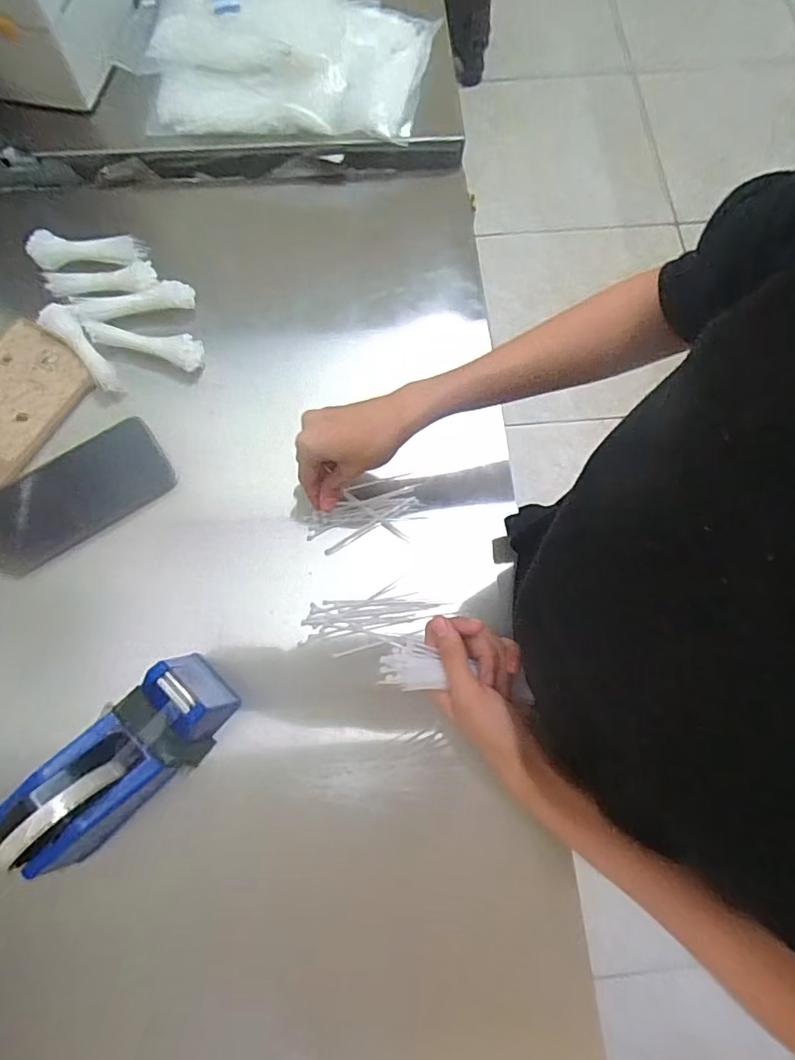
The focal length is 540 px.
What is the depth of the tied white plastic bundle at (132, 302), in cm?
54.0
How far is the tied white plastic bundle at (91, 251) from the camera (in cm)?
56.2
